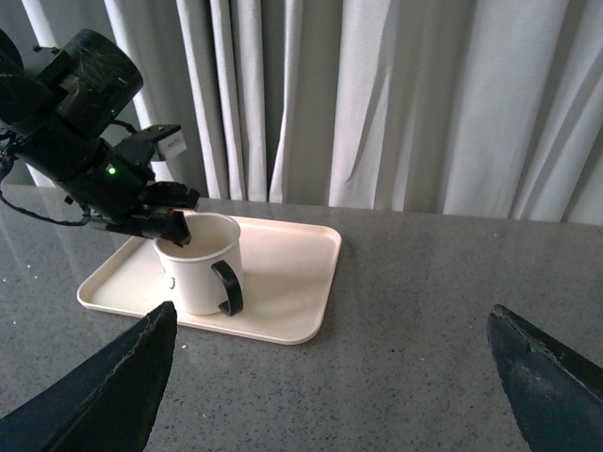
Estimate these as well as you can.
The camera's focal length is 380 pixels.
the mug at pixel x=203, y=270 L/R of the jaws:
left
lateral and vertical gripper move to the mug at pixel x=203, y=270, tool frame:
left: 10.8 cm; down: 15.6 cm
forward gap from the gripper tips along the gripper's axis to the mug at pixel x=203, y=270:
23.2 cm
